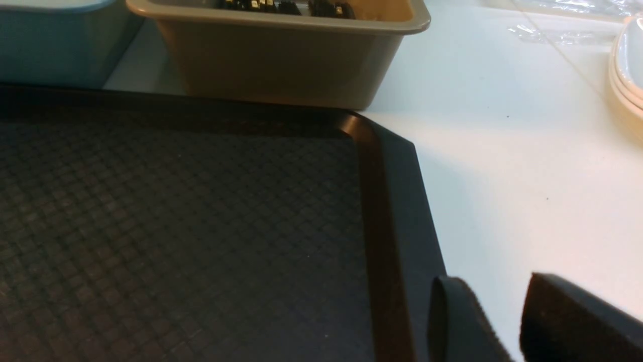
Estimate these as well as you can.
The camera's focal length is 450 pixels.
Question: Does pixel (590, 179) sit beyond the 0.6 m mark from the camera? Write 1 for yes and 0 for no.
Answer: 0

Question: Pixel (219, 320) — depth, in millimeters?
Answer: 237

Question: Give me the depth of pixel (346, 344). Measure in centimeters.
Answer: 23.4

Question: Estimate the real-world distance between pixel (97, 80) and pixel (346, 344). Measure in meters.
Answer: 0.310

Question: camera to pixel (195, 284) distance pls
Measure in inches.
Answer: 9.9

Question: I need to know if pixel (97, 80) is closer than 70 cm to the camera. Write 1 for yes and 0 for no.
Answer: 1

